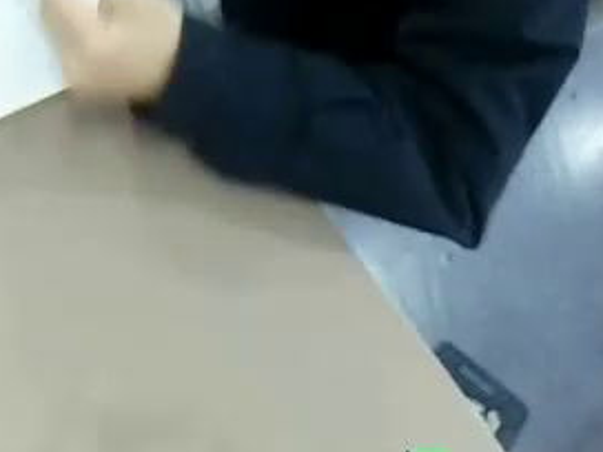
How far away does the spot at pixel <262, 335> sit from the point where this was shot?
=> From the viewpoint of this photo, the spot at pixel <262, 335> is 52.4 cm away.
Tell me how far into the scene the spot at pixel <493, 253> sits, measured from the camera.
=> The distance between the lens and the spot at pixel <493, 253> is 162.1 cm.
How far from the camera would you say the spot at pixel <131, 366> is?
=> The camera sees the spot at pixel <131, 366> at a depth of 49.6 cm.
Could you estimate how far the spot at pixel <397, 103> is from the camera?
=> The spot at pixel <397, 103> lies at roughly 52.4 cm from the camera.
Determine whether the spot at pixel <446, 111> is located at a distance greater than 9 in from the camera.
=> yep
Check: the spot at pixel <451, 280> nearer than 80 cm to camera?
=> nope
